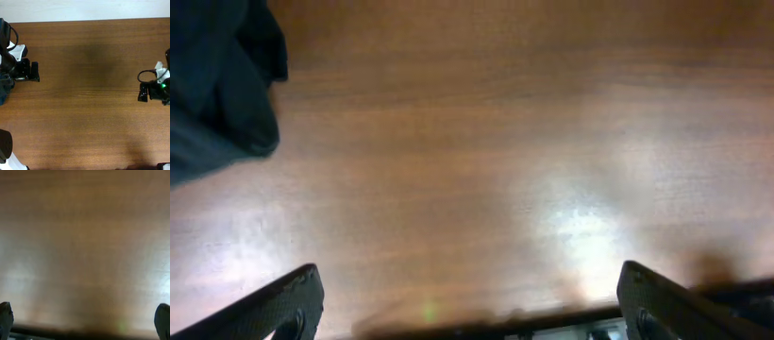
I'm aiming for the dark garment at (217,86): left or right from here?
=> left
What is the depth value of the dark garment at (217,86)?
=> about 15.9 cm
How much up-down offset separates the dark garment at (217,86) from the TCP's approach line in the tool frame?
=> up 4.2 cm
